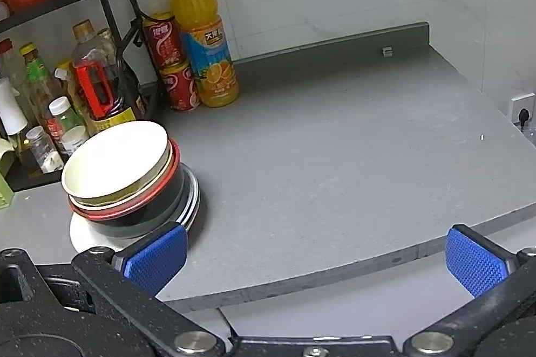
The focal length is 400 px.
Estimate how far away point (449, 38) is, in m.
0.851
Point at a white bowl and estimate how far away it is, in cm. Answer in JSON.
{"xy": [122, 154], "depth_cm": 48.6}
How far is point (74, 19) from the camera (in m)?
0.659
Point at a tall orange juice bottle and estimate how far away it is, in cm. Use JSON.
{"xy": [194, 1], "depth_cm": 62.6}
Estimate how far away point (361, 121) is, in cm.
63.3
